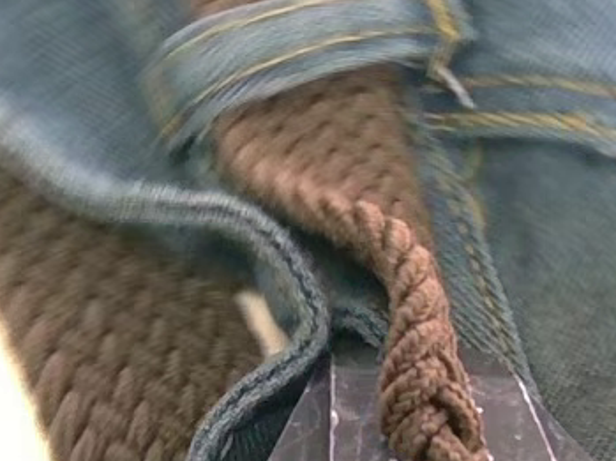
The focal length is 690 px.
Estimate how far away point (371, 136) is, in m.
0.102
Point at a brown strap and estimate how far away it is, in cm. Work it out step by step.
Position in the image: (131, 341)
Edge pixels: (33, 401), (242, 320)
Size in the image = sqrt((242 - 33)**2 + (401 - 320)**2) = 224 px
True size ~ 3.0 cm
Distance from the camera = focal length * true size / size in the image = 690 * 3.0 / 224 = 9.2 cm
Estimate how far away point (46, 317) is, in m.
0.096
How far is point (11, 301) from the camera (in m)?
0.098
